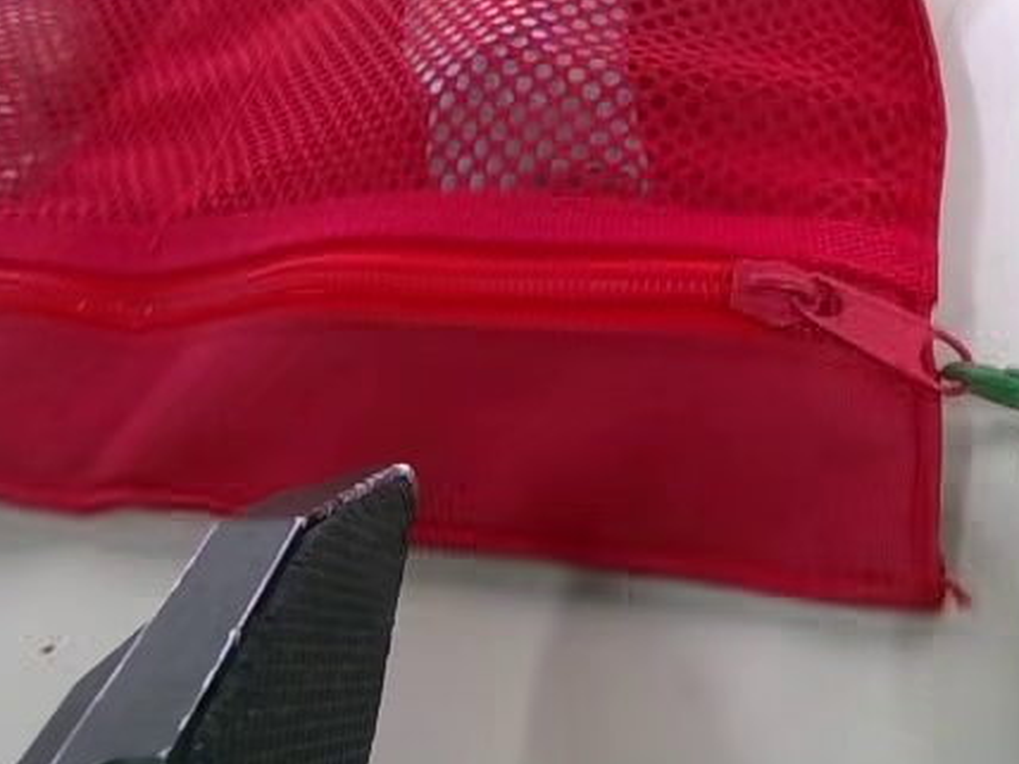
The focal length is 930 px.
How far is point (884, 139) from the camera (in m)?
0.142
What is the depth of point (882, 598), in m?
0.111
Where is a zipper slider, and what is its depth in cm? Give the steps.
Position in the image: (784, 296)
Edge pixels: (736, 275), (933, 353)
Apparent size = √((933 − 736)² + (353 − 275)²) = 212 px
Actual size ≈ 2.7 cm
Depth = focal length × actual size / apparent size = 930 × 2.7 / 212 = 11.8 cm
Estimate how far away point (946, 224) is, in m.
0.139
